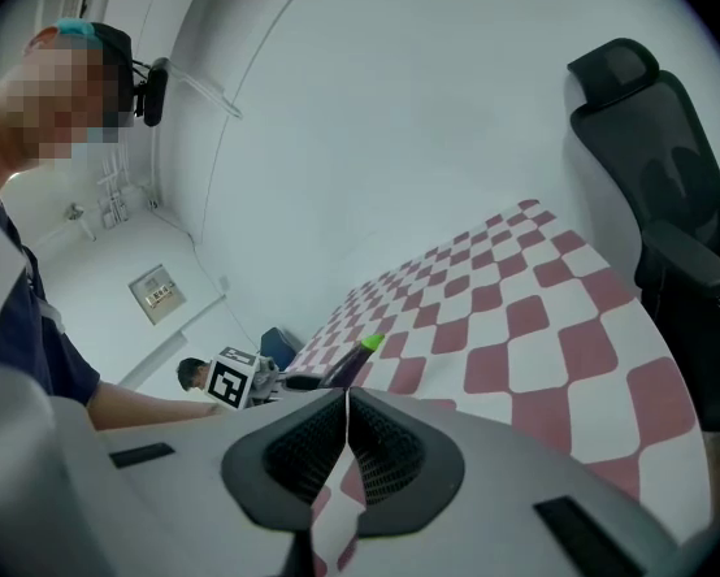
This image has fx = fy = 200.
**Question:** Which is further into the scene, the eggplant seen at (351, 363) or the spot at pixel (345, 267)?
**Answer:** the spot at pixel (345, 267)

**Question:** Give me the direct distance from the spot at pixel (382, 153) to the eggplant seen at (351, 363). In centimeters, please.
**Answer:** ~78.2 centimeters

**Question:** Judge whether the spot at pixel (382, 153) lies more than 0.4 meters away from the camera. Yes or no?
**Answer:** yes

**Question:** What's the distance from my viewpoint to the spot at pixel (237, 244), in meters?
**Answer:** ~1.352 meters

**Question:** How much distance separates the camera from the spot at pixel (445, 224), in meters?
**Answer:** ~0.762 meters

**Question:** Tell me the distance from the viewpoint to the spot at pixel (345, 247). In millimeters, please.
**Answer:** ~1018 millimeters

